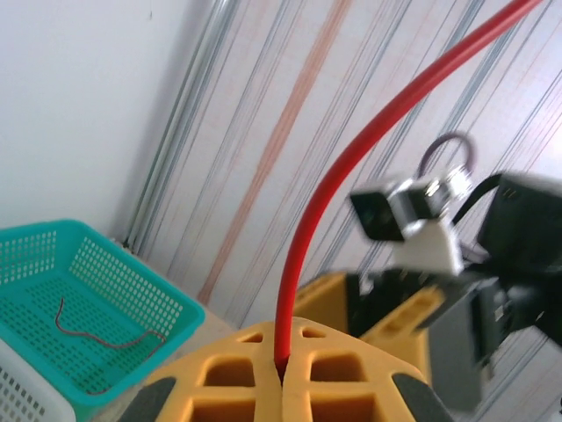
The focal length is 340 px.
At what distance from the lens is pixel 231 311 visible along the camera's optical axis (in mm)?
856

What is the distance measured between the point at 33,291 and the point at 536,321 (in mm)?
729

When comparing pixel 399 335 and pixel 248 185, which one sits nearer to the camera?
pixel 399 335

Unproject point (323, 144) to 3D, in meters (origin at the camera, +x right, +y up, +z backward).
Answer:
(0.098, 0.136, -0.727)

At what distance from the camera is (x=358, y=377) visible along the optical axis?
2.72 inches

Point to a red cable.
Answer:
(351, 149)

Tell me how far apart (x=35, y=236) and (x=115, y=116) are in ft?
0.968

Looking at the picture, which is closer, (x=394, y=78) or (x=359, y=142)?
(x=359, y=142)

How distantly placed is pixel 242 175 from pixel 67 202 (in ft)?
1.282

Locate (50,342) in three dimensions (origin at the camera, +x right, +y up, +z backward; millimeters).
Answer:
(-362, -213, -539)

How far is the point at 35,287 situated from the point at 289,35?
699mm

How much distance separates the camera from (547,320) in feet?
0.841

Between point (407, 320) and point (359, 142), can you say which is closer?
point (359, 142)

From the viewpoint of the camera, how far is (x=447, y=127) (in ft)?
2.112

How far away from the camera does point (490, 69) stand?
60.8cm

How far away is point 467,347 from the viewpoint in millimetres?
167

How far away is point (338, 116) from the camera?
709 millimetres

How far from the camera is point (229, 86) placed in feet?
2.554
